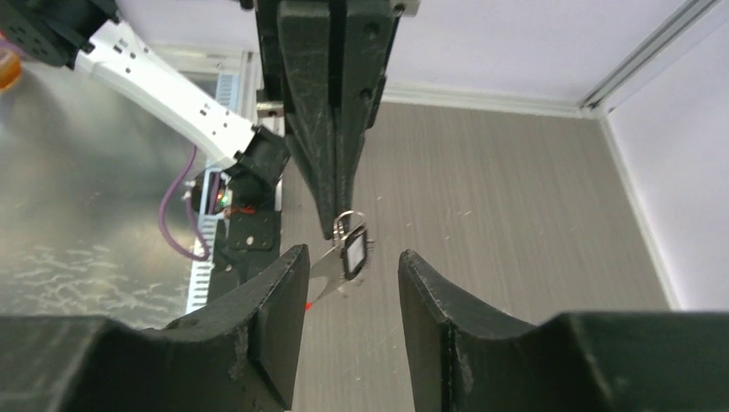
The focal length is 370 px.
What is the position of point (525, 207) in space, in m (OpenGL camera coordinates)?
(0.317, 0.006, -0.709)

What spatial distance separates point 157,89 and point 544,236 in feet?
2.166

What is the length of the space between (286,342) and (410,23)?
0.715 metres

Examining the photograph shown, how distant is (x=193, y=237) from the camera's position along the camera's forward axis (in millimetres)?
573

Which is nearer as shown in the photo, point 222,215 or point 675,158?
point 222,215

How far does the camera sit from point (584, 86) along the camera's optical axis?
0.864 meters

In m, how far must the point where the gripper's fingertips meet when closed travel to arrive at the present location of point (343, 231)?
0.064

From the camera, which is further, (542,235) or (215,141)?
(542,235)

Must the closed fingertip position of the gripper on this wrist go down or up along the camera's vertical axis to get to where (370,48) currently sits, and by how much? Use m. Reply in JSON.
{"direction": "up", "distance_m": 0.095}

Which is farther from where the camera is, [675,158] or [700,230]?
[675,158]

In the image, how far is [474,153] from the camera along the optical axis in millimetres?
741

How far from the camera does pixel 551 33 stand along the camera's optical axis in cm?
72.2

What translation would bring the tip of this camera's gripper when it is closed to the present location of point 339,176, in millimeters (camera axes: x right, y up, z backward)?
(-9, 37, -56)

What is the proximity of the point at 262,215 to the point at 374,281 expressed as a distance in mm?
209

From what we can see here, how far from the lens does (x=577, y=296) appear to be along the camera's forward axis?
0.649m

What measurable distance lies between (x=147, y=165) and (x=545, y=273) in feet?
2.318

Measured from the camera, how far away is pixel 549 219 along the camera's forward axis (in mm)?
707

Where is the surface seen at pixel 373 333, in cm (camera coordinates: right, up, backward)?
(2.0, -18.7, -56.4)

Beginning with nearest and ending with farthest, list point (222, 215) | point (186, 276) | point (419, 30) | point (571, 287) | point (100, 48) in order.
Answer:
point (100, 48)
point (186, 276)
point (222, 215)
point (571, 287)
point (419, 30)

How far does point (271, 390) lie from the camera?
0.284ft

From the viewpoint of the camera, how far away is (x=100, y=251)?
0.539 metres

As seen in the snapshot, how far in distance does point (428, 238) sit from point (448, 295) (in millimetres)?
562

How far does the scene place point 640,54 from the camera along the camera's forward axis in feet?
2.498

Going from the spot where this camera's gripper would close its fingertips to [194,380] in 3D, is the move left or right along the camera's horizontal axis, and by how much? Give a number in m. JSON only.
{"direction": "left", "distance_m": 0.021}

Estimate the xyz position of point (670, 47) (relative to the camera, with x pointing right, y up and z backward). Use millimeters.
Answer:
(604, 317, -715)

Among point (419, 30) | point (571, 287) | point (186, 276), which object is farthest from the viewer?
point (419, 30)

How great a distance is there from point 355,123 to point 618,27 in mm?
790
